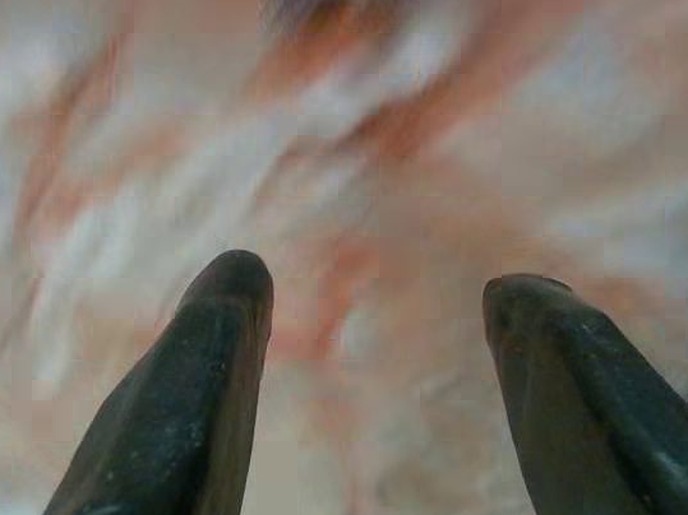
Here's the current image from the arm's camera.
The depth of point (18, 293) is 0.30 m.
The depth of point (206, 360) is 0.06 m.
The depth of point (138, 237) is 0.24 m.
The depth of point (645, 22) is 0.15 m.
